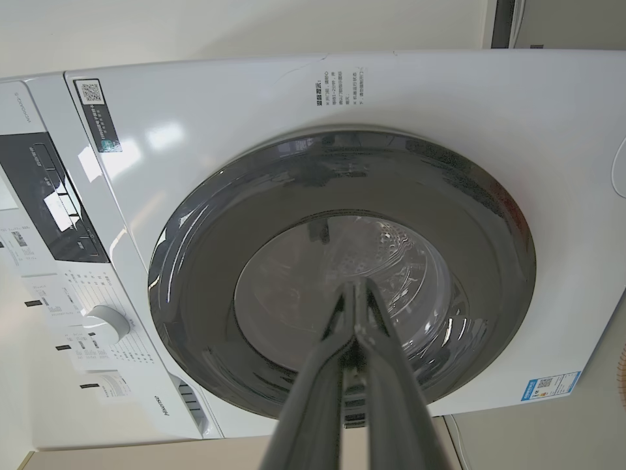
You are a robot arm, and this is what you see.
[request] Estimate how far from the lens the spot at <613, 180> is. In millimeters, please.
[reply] 288mm
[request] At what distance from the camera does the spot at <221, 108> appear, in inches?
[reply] 11.6in
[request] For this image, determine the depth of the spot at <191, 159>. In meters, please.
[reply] 0.325m
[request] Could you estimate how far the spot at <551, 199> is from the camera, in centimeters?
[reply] 30.6cm
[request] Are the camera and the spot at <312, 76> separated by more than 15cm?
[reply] Yes
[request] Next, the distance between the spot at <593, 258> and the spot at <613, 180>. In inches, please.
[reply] 4.1in
